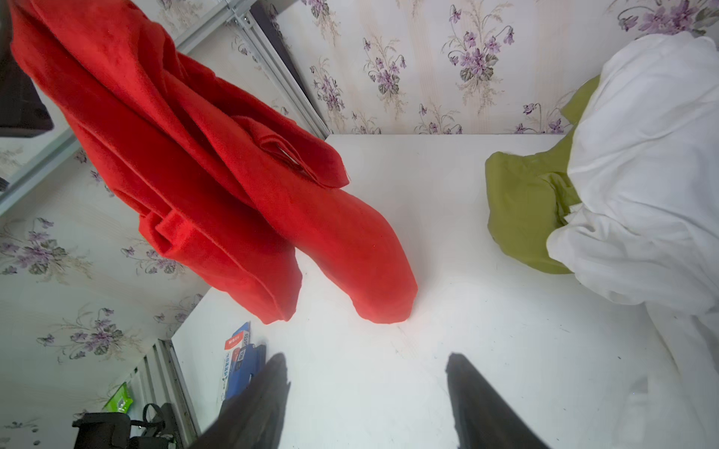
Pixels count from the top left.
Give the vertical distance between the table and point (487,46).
~0.130 metres
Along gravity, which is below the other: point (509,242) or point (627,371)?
Point (627,371)
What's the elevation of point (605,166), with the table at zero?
~0.090 metres
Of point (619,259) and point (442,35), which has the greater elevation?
Point (442,35)
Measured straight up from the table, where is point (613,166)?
~0.093 metres
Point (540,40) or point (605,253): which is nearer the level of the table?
Point (605,253)
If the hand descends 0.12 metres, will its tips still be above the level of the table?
Yes
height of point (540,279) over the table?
~0.000 metres
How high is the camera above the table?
~0.354 metres
